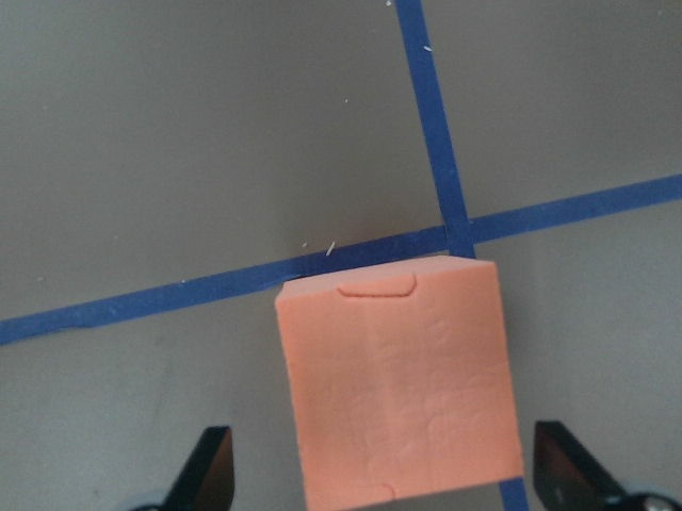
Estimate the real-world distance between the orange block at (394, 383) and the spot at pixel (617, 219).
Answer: around 12.4cm
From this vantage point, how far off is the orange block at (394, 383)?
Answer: around 13.2cm
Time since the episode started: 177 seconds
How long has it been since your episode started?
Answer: 177 seconds
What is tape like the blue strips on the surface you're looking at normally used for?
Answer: masking or marking out areas
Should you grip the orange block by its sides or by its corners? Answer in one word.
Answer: Sides
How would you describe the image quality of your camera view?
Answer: The picture is a little soft and grainy, with fairly dim lighting.
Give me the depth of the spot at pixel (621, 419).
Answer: around 19.8cm
